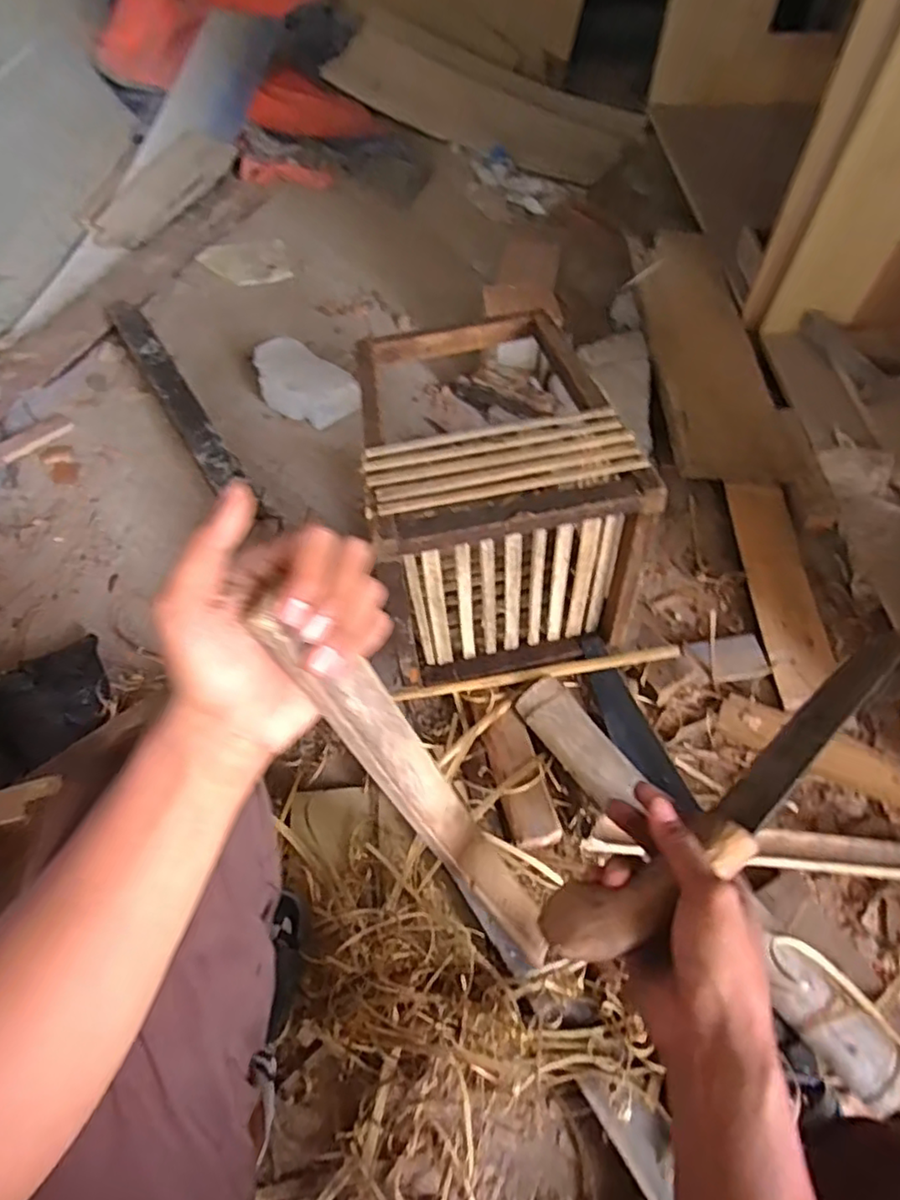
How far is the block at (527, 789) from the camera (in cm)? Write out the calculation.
Edge pixels: (497, 719), (542, 849)
Actual size ≈ 17.1 cm
Size in the image = sqrt((542 - 497)^2 + (849 - 719)^2) = 138 px
Focal length ≈ 650 px
Distance = focal length * actual size / size in the image = 650 * 17.1 / 138 = 80.5 cm
